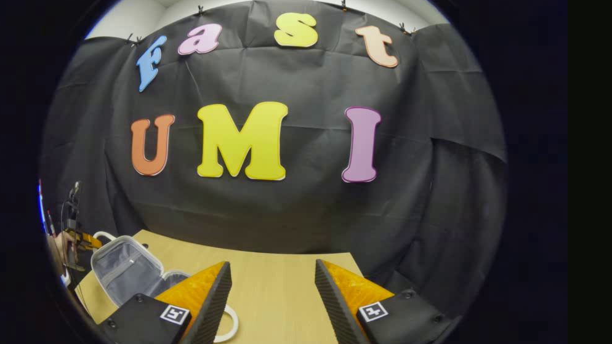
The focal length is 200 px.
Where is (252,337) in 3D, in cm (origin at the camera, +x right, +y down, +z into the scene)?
(-11.4, 48.4, 33.8)

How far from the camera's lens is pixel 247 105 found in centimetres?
71.9

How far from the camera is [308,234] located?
80.6 cm

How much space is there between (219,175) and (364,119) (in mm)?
617

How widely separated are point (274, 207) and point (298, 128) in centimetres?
34.9

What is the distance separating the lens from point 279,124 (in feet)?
2.405

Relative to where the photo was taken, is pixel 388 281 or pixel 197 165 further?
pixel 388 281

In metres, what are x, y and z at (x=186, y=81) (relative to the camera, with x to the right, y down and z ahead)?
(-0.487, -0.478, 0.695)

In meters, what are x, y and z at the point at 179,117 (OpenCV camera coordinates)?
(-0.508, -0.283, 0.700)

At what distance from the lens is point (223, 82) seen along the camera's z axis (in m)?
0.702

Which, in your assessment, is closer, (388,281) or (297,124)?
(297,124)

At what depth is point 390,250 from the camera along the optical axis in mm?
894

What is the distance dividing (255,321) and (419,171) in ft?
3.107

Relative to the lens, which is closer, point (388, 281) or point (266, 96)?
point (266, 96)

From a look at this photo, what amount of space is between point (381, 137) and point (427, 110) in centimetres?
37.8

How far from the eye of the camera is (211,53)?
680mm

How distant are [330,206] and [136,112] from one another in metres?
1.006

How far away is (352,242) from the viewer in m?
0.845

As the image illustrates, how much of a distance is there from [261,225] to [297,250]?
0.205 meters

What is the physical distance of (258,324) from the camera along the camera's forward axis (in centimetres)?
39.3

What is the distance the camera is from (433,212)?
89.5cm
